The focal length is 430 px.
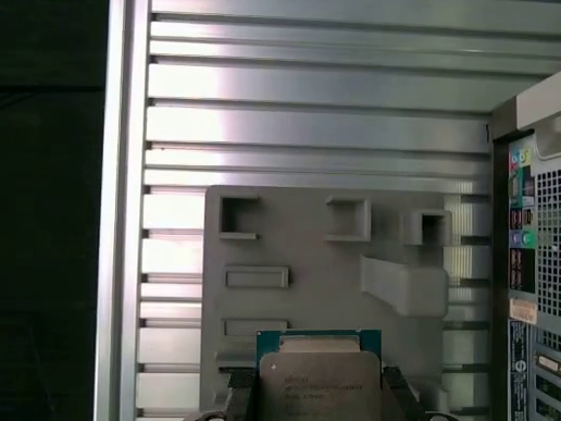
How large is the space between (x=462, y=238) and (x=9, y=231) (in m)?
1.231

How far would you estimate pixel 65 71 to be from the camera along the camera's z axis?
1.227 metres

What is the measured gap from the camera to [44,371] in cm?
119.5

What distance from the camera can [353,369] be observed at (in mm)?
150

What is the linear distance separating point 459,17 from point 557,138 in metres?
0.164

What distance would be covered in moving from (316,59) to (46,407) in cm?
124.7

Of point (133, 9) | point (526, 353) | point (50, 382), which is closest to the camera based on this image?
point (526, 353)

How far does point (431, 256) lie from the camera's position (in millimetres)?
393

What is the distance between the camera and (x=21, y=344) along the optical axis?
3.925 feet

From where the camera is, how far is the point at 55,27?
1230 millimetres

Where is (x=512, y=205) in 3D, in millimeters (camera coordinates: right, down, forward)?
(207, -5, 377)

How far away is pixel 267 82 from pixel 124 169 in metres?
0.154

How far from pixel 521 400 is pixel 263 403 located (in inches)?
13.21

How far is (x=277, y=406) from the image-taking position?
0.148 meters

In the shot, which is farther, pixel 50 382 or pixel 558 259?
pixel 50 382

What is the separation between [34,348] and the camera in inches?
47.13

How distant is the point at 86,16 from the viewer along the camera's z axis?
1.235 metres

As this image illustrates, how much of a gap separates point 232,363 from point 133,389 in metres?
0.100

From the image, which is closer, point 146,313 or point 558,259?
point 558,259

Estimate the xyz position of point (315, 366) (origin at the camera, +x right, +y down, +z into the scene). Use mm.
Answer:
(12, 54, 149)

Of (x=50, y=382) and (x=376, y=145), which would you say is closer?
(x=376, y=145)

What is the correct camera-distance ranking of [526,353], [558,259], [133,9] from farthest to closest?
[133,9] → [526,353] → [558,259]

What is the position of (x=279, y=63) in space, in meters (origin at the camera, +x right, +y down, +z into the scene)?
(0.000, -0.137, 0.405)
